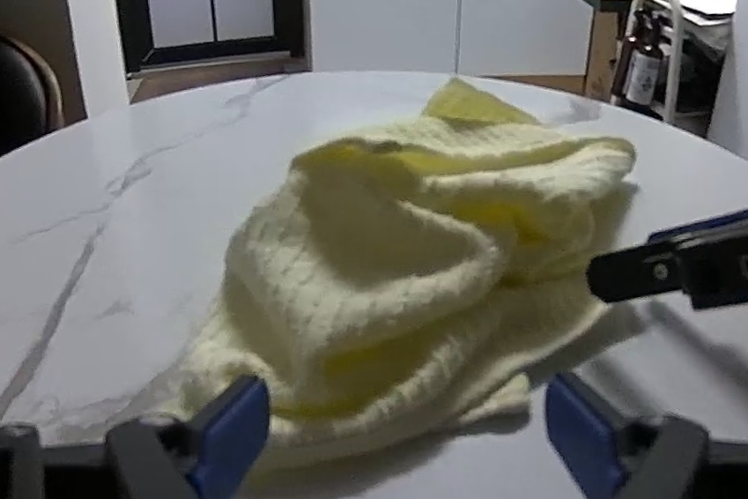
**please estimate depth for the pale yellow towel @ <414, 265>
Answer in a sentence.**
The scene depth at the pale yellow towel @ <414, 265> is 22.5 centimetres.

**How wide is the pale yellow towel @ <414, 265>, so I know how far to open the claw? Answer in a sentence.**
The span of the pale yellow towel @ <414, 265> from edge to edge is 12.2 centimetres.

